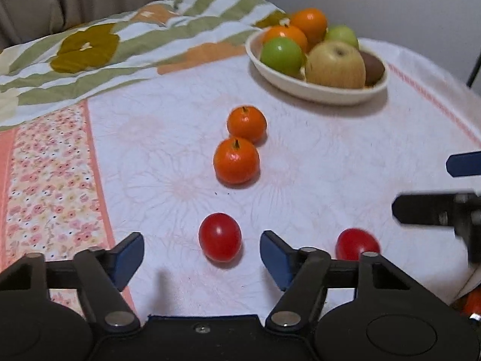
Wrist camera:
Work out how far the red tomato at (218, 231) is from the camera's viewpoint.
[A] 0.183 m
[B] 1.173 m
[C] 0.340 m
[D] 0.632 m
[A] 0.183 m
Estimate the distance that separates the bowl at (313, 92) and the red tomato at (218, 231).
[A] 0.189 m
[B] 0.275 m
[A] 0.189 m
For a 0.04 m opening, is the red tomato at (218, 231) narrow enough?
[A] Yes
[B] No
[A] Yes
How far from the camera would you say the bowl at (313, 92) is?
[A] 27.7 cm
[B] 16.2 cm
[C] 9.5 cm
[A] 27.7 cm
